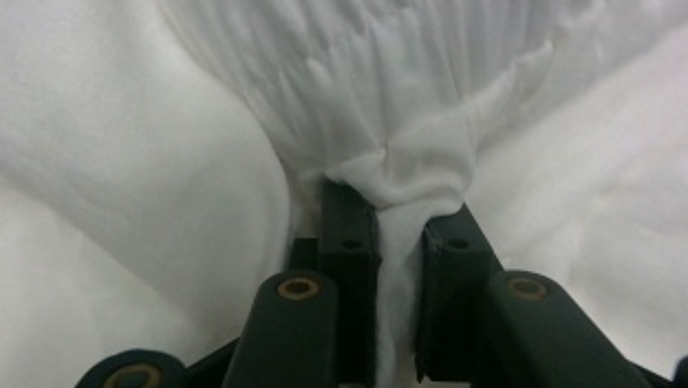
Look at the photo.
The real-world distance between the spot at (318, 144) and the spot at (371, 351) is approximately 1.7 in.
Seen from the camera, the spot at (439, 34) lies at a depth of 3.8 in.
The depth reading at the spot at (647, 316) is 4.0 in.
